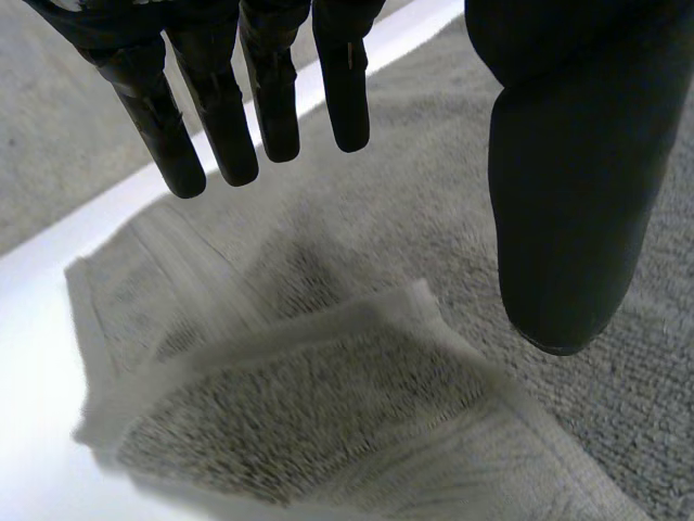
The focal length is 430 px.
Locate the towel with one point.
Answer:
(325, 424)

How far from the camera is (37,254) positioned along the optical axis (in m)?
0.469

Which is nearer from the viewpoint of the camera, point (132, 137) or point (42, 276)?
point (42, 276)

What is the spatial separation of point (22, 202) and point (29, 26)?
0.203 meters

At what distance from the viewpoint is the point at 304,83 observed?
0.649m

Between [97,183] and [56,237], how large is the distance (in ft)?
0.346

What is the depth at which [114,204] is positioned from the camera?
506mm

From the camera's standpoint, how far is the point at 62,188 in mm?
542

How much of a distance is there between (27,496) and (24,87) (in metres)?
0.487

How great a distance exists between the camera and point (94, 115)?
1.791 ft

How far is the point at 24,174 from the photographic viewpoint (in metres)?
0.514

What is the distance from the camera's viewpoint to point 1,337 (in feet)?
1.094

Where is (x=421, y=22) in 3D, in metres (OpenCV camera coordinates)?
(0.109, -0.360, 0.629)

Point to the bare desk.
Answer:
[34, 433]

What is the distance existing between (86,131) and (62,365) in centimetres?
38.8

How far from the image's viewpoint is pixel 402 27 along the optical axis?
64.7 centimetres

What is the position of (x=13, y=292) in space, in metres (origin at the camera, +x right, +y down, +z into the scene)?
(-0.320, 0.027, 0.403)
